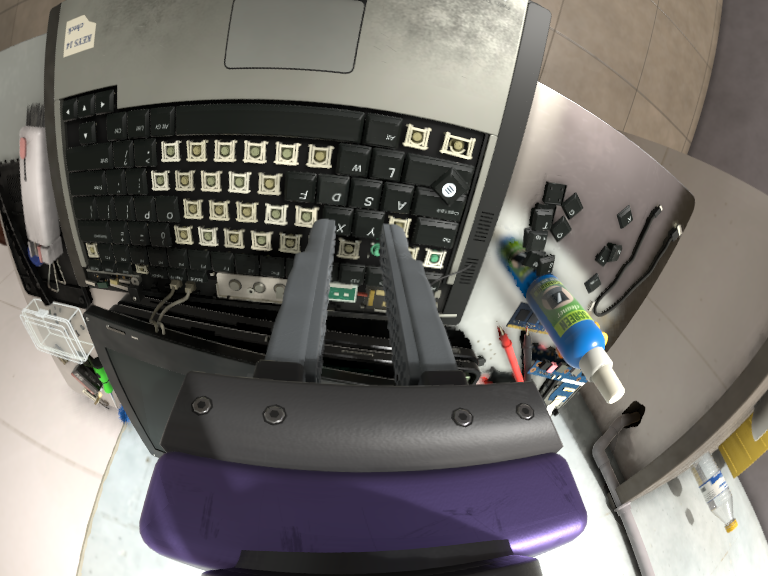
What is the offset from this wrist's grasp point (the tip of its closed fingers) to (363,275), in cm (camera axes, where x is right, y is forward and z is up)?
(0.0, 4.4, -1.9)

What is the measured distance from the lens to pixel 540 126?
0.609 feet

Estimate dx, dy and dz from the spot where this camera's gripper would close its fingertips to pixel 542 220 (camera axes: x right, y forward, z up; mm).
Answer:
(137, 57, 25)

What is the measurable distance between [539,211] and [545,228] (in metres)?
0.02

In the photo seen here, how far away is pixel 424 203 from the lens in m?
0.18

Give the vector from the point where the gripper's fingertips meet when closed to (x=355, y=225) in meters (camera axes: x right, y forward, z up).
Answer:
(-0.003, 0.023, 0.010)

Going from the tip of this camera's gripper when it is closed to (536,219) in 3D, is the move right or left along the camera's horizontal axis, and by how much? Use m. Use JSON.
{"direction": "right", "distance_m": 0.131}

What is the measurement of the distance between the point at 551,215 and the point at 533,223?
0.054 feet

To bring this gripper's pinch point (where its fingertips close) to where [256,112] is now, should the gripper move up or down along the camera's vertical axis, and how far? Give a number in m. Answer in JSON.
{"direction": "up", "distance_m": 0.067}

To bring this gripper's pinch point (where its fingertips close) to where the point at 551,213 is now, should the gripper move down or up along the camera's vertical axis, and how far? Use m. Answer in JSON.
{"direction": "up", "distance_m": 0.031}

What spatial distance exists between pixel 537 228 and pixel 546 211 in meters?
0.01

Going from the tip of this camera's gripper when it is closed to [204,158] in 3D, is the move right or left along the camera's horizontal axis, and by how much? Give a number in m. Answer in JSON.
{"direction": "left", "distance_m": 0.092}

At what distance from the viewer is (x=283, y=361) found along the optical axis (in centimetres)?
7.5

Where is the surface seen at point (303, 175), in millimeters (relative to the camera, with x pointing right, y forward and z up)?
(-45, 168, 64)

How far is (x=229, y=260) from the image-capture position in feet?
0.63

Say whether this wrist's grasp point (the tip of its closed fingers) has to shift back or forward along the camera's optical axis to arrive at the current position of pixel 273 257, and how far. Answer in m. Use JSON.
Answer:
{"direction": "forward", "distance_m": 0.031}

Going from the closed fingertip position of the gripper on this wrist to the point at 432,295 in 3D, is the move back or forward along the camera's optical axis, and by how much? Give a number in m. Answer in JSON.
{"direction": "back", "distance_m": 0.053}

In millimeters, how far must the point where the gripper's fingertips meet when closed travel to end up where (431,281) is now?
72

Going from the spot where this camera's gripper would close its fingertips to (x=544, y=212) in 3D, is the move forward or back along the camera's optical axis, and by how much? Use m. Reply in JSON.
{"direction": "forward", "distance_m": 0.054}

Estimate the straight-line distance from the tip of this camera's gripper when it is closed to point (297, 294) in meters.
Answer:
0.07
